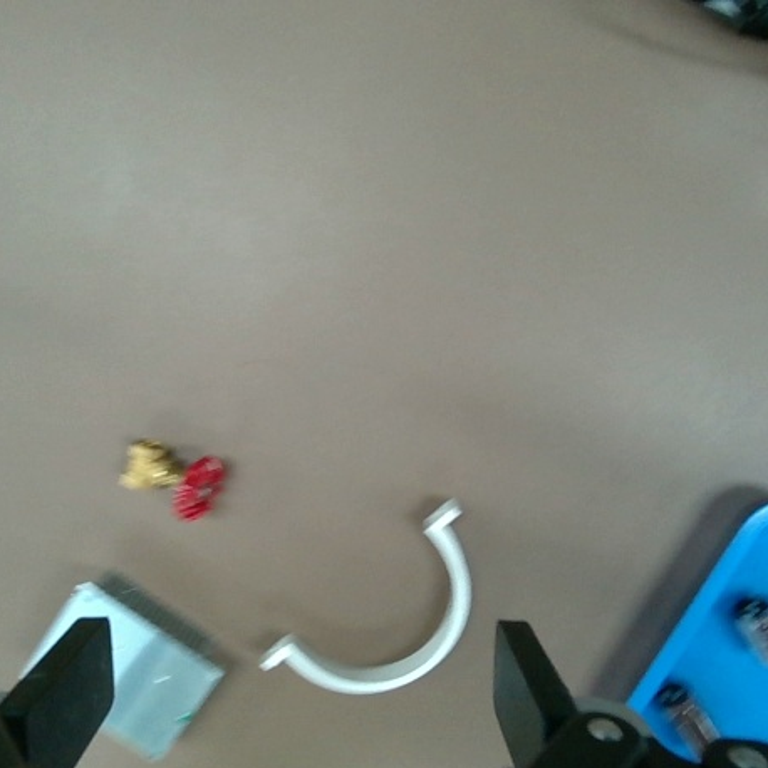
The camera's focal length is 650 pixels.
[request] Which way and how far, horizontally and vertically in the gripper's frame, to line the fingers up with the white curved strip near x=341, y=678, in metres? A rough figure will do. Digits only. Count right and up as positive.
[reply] [0.01, -0.18]
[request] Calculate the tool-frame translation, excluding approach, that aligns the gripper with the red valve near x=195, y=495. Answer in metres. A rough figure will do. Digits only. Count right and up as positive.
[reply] [-0.10, -0.03]
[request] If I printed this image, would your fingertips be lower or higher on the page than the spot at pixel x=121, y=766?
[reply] higher
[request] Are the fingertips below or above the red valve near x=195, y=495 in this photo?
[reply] below
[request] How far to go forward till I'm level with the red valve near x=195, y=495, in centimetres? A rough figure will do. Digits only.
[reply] 31
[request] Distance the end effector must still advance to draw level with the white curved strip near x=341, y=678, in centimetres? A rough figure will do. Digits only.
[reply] 34
